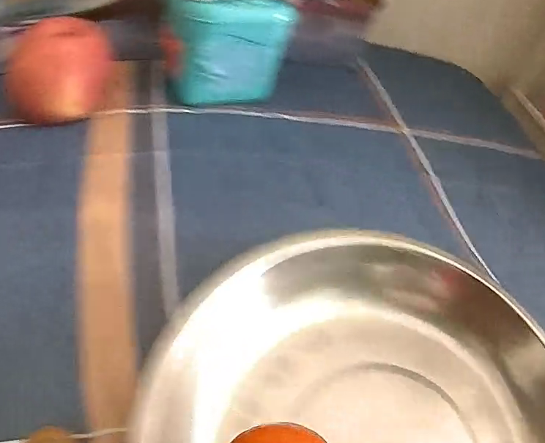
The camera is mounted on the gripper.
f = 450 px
1. Could you check which is nearer to the camera, pixel x=455, y=70 or the teal box?
The teal box, it seems.
2. How far from the camera would you say the steel bowl at x=410, y=301 is?
The camera is 24.0 centimetres from the steel bowl at x=410, y=301.
3. What depth would a depth sensor at the camera report for pixel x=223, y=331?
19.2 centimetres, roughly.
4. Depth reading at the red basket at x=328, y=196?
This image doesn't seem to have a red basket in it.
